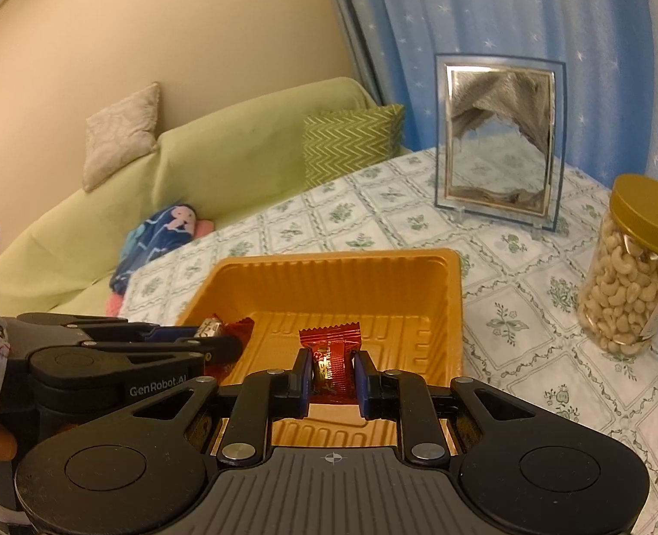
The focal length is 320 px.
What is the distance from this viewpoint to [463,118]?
0.36 metres

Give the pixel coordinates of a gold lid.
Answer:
[647, 213]

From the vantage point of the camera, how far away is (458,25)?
24.01 inches

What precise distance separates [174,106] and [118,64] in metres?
0.42

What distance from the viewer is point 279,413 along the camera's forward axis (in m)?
0.09

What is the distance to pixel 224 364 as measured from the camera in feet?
0.60

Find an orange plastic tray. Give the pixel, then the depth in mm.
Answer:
[333,276], 324 mm

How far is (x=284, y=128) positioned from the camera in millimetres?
1215

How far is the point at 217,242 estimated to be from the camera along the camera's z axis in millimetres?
547

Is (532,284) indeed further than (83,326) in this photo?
Yes

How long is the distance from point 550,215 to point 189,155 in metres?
1.26

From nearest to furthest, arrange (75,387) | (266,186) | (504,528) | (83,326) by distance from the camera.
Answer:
(504,528), (75,387), (83,326), (266,186)

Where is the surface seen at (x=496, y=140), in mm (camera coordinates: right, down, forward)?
(208, -160, 343)

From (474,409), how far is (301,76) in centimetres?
163.8

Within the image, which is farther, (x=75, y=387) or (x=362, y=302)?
(x=362, y=302)

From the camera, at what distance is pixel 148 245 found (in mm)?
1051

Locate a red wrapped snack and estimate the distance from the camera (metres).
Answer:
[331,352], 0.140 metres

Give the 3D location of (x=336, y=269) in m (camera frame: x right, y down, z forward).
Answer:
(0.007, 0.002, 0.319)

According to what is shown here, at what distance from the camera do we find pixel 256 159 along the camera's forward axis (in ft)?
4.08

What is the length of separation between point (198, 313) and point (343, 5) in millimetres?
1430
